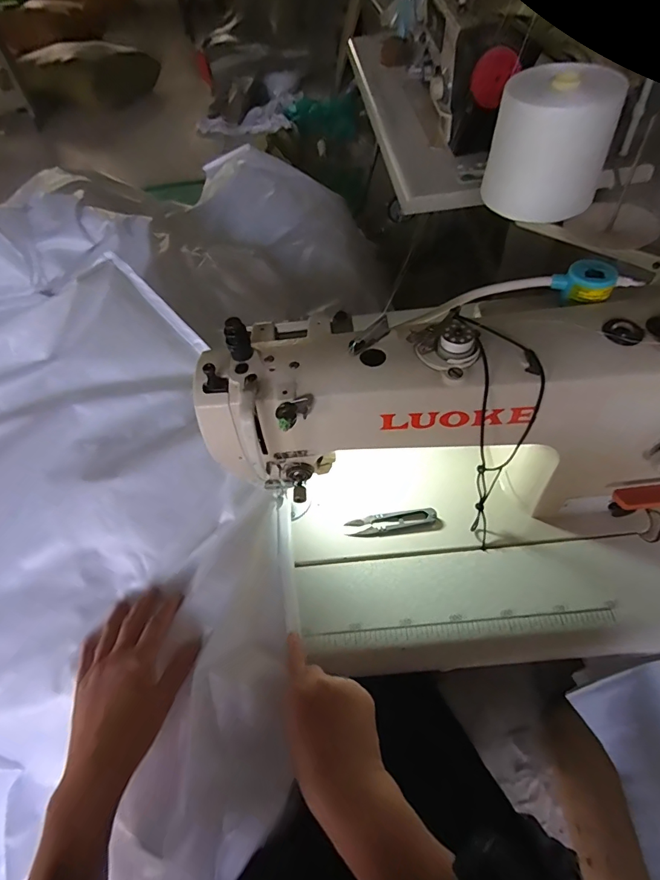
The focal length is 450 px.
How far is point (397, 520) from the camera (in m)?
0.51
